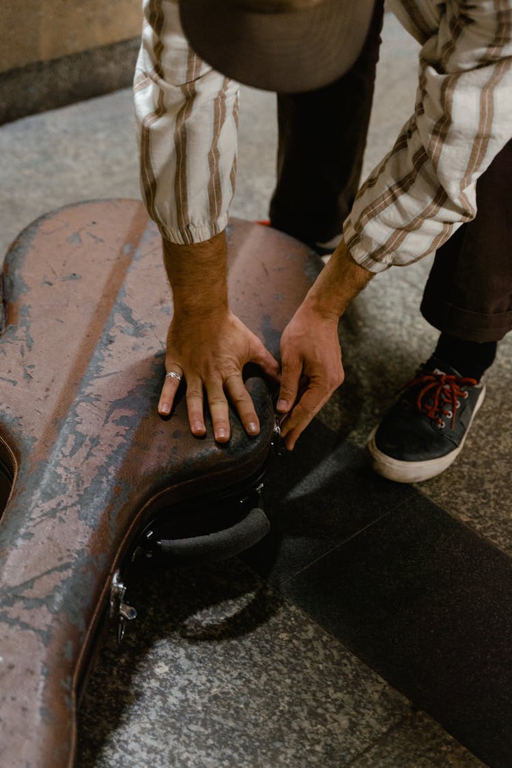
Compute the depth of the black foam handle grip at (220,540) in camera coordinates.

1.42m.

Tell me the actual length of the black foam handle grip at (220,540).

0.13m.

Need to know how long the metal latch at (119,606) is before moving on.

0.08m.

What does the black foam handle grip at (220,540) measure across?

0.04m.

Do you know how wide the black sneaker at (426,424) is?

0.12m.

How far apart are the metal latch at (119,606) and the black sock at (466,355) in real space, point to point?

0.67m.

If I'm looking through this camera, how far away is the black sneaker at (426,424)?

1.71m.

